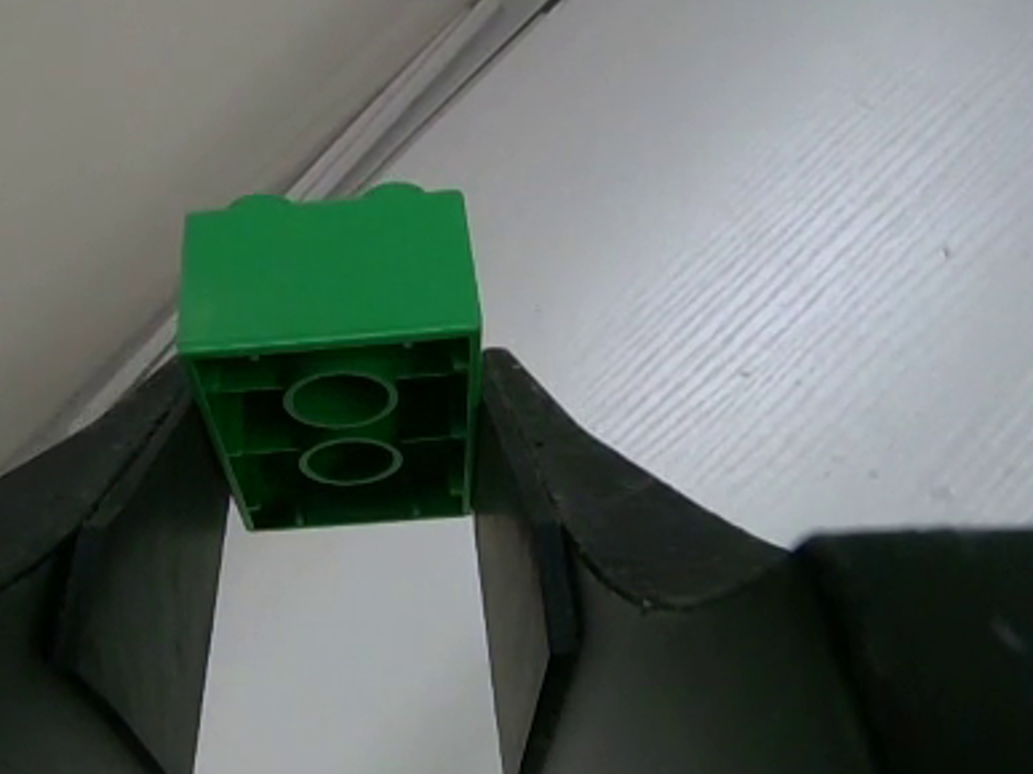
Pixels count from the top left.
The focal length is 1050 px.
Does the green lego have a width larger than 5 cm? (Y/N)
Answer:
N.
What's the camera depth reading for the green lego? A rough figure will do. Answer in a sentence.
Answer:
Its depth is about 11 cm.
